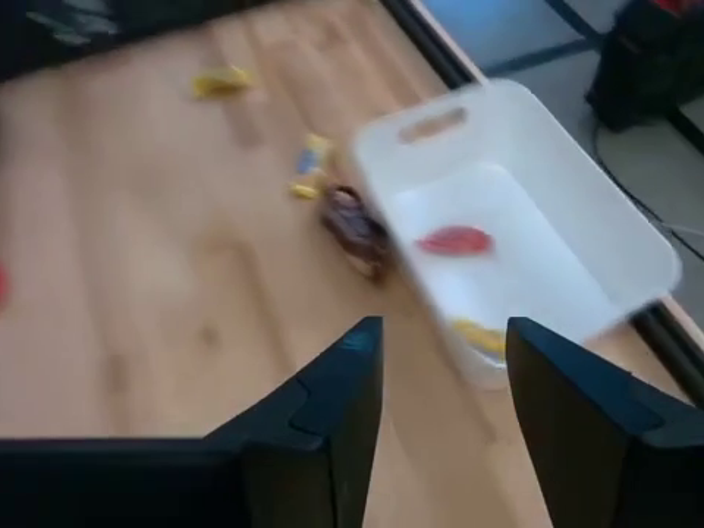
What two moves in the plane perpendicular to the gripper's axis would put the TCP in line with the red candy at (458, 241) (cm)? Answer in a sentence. It's 2.3 cm to the right and 5.3 cm down in the gripper's frame.
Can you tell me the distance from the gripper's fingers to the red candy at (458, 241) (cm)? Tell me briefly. 25.4 cm away.
